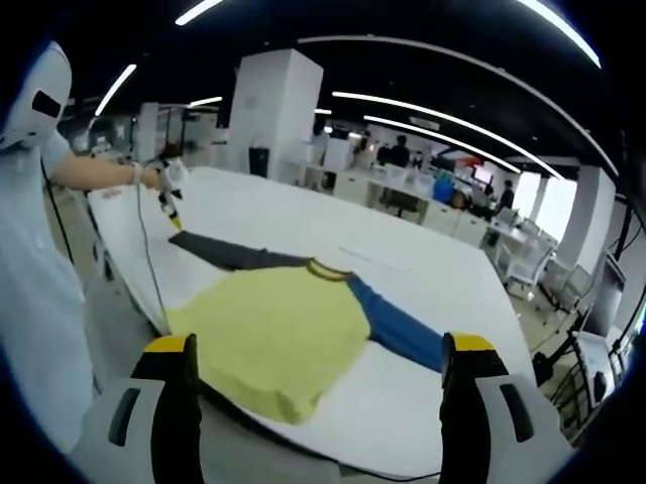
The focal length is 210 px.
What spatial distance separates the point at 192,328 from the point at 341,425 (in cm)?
30.6

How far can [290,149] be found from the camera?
3044mm

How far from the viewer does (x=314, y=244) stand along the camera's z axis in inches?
28.13

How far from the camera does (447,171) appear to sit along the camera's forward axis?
497.7 cm

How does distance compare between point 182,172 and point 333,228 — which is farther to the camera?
point 333,228

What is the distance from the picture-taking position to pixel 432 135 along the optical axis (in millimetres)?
5148

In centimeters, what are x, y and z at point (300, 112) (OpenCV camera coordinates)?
(-29.4, -204.6, 290.4)

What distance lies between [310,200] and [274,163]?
6.545ft

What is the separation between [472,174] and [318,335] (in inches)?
212.72

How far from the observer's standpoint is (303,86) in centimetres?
267.8

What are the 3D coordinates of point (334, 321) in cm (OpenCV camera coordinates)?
(3.2, 16.2, 42.1)

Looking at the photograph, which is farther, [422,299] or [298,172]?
[298,172]

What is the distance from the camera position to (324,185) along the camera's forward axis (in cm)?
405.6

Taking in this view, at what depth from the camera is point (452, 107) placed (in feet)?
11.025

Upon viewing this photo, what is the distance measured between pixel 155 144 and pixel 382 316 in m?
6.849

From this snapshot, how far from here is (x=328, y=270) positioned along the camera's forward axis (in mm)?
584

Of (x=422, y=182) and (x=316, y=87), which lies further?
(x=316, y=87)

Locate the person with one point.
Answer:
[36, 303]
